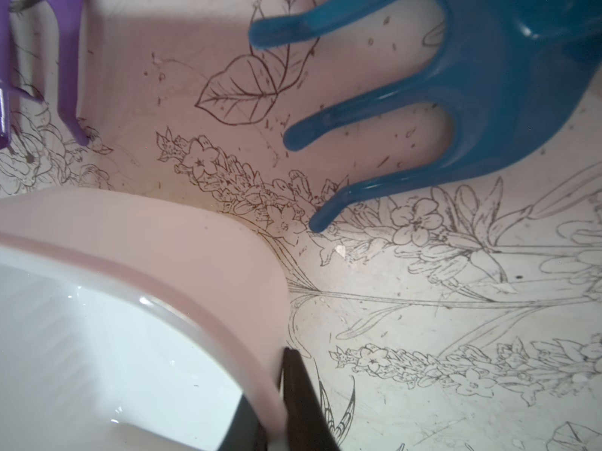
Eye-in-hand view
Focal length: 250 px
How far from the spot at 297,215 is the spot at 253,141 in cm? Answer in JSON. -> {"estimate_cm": 4.0}
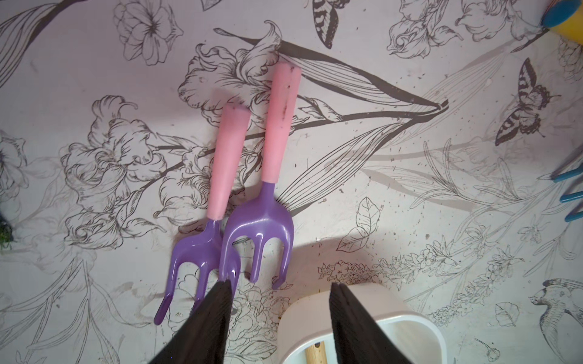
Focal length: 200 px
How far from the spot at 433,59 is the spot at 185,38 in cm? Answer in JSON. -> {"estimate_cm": 24.5}
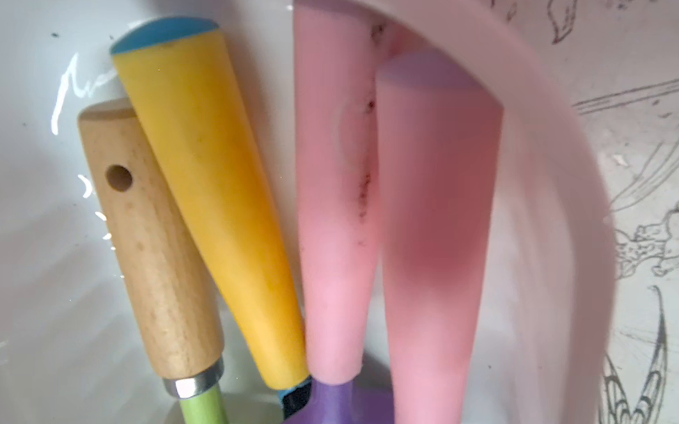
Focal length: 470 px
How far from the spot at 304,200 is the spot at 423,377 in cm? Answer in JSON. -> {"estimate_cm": 4.8}
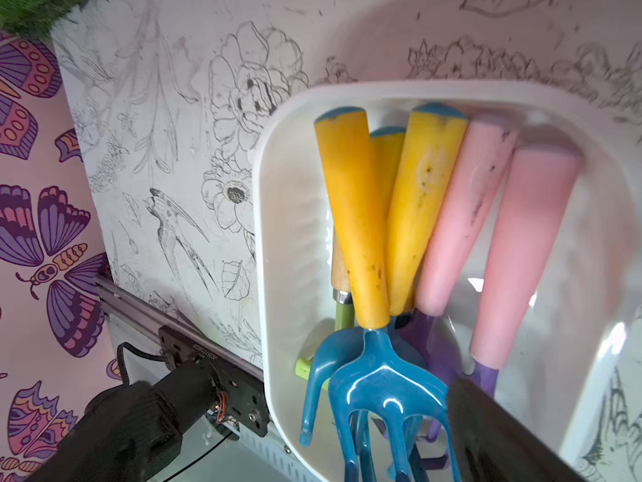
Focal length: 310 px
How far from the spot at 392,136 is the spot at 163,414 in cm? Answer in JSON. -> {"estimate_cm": 35.6}
